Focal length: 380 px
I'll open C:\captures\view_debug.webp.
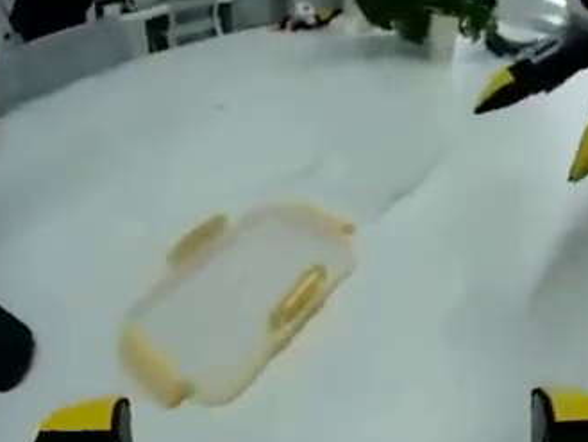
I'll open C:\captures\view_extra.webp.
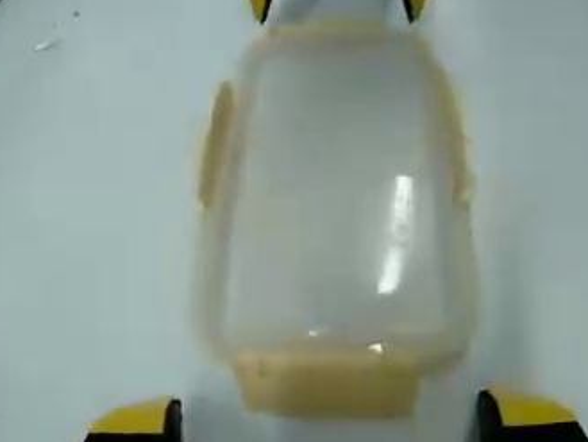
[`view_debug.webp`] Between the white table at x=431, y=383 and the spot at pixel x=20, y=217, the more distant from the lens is the spot at pixel x=20, y=217.
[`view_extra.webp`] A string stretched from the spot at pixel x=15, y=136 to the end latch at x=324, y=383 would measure 31 cm.
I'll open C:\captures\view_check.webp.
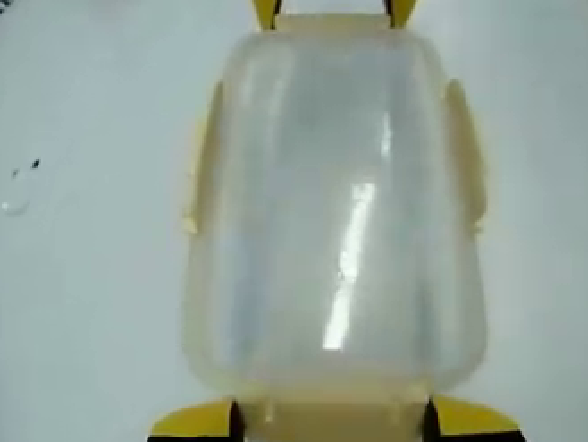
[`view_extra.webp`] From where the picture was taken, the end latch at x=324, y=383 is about 13 cm away.
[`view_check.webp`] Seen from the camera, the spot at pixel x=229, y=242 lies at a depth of 19 cm.
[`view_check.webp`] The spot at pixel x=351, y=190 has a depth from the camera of 19 cm.
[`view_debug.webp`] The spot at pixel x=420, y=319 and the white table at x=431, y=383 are 5 cm apart.
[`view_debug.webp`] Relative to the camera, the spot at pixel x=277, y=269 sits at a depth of 29 cm.
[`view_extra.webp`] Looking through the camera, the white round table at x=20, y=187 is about 22 cm away.
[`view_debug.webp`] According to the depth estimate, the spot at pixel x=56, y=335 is 25 cm from the camera.
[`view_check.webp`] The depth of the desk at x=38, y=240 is 27 cm.
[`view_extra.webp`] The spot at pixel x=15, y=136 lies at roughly 25 cm from the camera.
